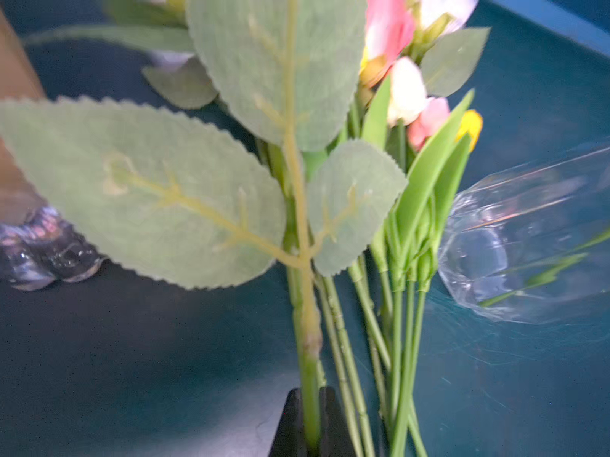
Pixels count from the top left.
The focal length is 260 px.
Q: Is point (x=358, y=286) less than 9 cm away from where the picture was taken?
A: No
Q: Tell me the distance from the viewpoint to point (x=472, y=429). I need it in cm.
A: About 17.8 cm
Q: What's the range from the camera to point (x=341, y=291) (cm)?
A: About 18.0 cm
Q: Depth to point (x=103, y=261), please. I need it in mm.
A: About 150 mm
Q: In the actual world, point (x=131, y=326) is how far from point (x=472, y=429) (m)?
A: About 0.242 m
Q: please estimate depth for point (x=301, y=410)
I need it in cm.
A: About 7.9 cm
